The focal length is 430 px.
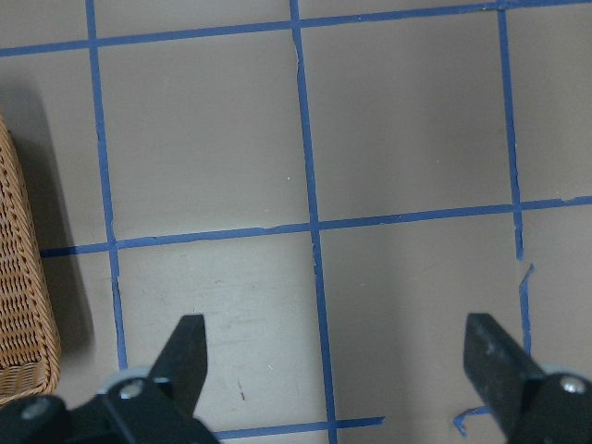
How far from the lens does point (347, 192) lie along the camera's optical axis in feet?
1.679

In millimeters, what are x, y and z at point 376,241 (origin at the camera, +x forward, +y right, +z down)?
(513, 87, 25)

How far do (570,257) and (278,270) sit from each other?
13.67 inches

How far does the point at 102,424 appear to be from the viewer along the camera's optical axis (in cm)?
9.2

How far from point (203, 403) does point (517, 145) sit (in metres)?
0.483

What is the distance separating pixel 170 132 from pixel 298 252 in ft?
0.678

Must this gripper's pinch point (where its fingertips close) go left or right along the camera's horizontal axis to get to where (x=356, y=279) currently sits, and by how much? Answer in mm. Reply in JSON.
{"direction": "right", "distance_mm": 52}

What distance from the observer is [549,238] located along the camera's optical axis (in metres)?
0.513

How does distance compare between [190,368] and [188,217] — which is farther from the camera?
[188,217]

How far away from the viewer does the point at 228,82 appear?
50.8 centimetres

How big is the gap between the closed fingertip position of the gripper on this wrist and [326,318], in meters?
0.364

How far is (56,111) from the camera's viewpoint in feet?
1.667

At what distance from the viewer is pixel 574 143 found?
1.674ft

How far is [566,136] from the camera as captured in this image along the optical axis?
510 millimetres

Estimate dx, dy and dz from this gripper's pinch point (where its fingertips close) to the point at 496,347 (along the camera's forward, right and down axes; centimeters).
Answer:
(-3.8, 4.2, -0.3)

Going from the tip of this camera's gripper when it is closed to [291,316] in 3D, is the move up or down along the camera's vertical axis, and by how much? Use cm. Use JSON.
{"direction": "down", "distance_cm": 7.6}

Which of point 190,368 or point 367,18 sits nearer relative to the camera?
point 190,368

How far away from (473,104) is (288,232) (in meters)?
0.265

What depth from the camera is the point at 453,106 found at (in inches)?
20.04

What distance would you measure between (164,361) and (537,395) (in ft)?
0.302

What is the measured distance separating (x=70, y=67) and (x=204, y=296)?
31.2 centimetres

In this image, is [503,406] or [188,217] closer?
[503,406]

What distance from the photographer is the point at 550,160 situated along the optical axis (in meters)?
0.511

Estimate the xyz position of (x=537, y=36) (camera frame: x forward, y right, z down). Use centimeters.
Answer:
(50.7, 27.6, -21.7)

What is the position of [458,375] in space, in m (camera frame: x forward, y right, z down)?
(0.517, 0.185, 0.185)
